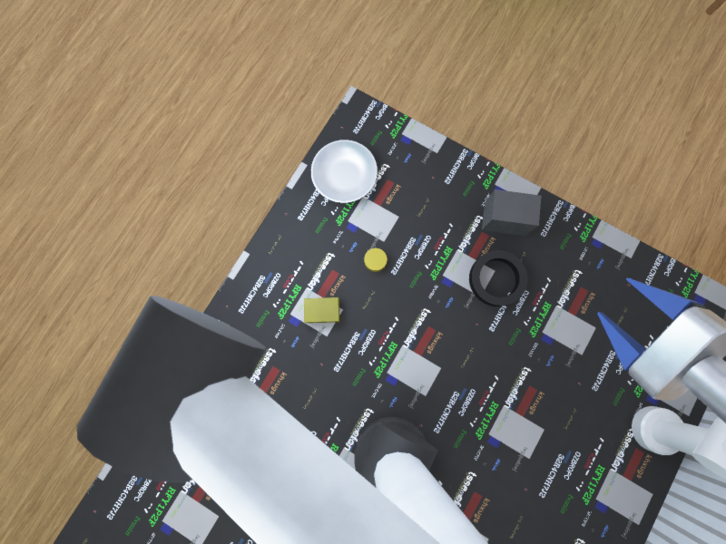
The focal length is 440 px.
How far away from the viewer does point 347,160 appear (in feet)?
3.007

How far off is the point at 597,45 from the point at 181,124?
1.601 meters

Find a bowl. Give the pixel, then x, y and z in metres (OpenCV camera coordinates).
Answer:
[344, 170], at (-0.038, -0.208, 0.913)

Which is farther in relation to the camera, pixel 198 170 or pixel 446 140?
pixel 198 170

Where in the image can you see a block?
[511,212]

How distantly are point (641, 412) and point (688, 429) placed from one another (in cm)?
10.3

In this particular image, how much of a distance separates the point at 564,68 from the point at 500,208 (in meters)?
1.192

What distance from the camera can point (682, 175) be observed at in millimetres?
1603

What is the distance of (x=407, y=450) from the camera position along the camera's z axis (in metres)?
0.689

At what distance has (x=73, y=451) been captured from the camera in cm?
147.3

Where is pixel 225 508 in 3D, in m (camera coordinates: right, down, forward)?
(-0.098, 0.168, 0.316)

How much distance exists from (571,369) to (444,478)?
314 mm

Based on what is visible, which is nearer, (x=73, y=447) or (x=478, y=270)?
(x=478, y=270)

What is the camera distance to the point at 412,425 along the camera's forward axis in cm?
80.0

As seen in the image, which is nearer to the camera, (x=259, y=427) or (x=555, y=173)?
(x=259, y=427)

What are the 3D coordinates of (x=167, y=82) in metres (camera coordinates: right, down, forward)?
(-0.745, -0.724, 1.695)

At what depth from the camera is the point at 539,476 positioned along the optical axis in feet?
2.666

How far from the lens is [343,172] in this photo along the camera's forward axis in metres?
0.912

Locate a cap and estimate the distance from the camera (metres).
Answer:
[375, 259], 0.865 metres

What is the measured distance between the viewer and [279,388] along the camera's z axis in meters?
0.845
